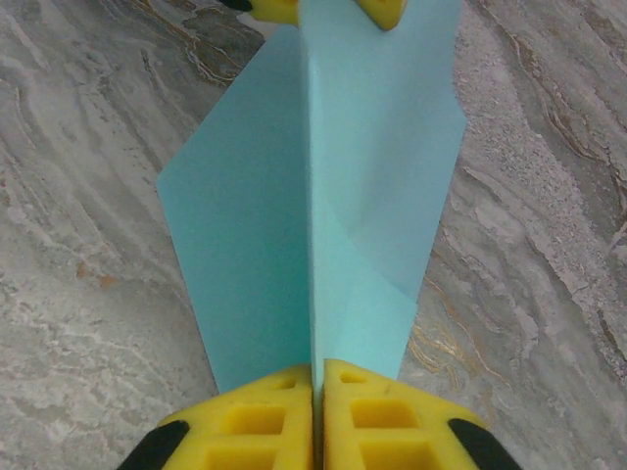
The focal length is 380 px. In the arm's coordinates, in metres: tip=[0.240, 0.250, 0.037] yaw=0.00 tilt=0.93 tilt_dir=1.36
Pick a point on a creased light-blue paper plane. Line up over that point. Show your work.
Creased light-blue paper plane: pixel (275, 198)
Where the gripper would land: (298, 388)
Error right in the picture ≈ -0.010 m
Error up in the picture ≈ 0.058 m
Picture right, in the arm's axes = (cos(yaw), sin(yaw)) = (cos(0.00), sin(0.00)) = (1.000, 0.000)
Picture up, in the arm's axes = (-sin(yaw), cos(yaw)) = (0.000, 1.000)
Move = error right × picture right + error up × picture up = -0.010 × (1.000, 0.000) + 0.058 × (0.000, 1.000) = (-0.010, 0.058) m
Goal = tip + move = (0.240, 0.250) + (-0.010, 0.058) = (0.230, 0.308) m
Distance to move = √((-0.010)² + 0.058²) = 0.059 m
Lined up already (within 0.02 m)? 0.059 ≥ 0.02, so no
